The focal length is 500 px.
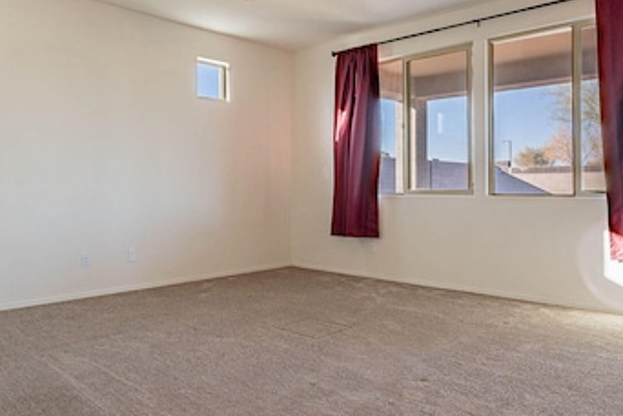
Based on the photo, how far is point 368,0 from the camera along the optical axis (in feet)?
15.8

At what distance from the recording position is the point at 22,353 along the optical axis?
3002mm

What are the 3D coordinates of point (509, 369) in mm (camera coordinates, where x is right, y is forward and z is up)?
(1106, 2966, -918)

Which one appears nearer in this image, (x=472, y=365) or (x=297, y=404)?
(x=297, y=404)

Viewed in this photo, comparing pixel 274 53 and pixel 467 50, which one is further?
pixel 274 53

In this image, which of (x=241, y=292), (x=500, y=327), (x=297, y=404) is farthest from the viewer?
(x=241, y=292)

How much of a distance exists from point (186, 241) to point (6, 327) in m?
2.20

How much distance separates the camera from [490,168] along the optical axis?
5071 mm

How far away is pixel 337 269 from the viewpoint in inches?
246

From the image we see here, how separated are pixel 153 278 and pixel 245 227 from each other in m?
1.39

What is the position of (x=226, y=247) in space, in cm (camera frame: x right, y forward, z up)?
(-105, 595, -47)

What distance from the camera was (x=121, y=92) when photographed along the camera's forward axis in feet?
16.0

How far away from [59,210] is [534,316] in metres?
4.23

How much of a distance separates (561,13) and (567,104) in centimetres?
80

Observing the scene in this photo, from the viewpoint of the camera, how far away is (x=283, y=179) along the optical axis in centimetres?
663

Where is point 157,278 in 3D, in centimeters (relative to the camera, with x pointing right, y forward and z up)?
(-168, 521, -75)

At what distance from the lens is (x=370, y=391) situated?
259cm

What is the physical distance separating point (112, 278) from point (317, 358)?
2.70 meters

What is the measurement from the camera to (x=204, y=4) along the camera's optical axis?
4753 mm

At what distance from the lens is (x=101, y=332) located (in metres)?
3.48

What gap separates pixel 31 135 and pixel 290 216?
3.45 metres

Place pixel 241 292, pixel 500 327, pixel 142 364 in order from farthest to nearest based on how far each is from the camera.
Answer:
pixel 241 292
pixel 500 327
pixel 142 364

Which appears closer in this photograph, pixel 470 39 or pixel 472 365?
pixel 472 365
